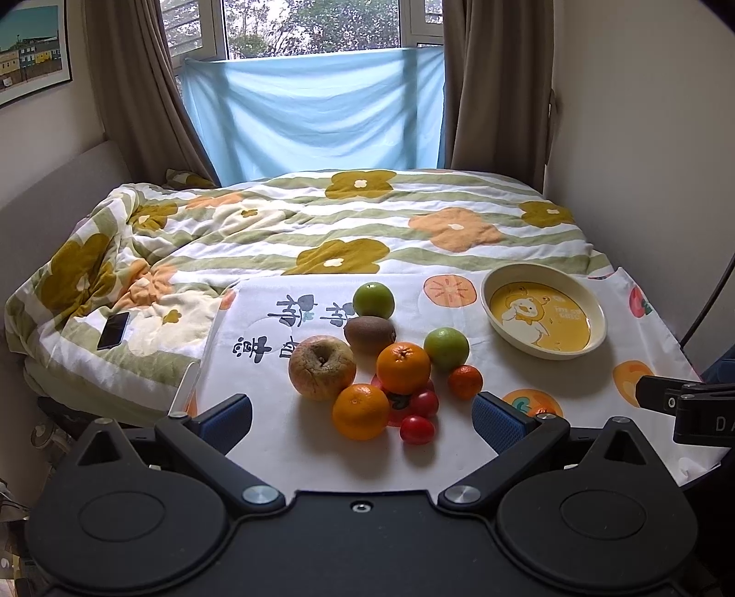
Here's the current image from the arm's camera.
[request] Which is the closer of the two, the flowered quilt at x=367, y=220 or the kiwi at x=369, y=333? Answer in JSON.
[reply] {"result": "kiwi"}
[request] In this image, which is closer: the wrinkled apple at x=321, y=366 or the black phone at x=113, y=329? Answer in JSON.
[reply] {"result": "wrinkled apple"}
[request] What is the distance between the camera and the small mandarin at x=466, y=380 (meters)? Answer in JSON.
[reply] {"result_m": 0.359}
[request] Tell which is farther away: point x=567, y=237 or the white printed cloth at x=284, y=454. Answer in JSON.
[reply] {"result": "point x=567, y=237"}
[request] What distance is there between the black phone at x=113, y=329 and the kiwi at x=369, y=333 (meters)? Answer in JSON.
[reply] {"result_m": 0.759}
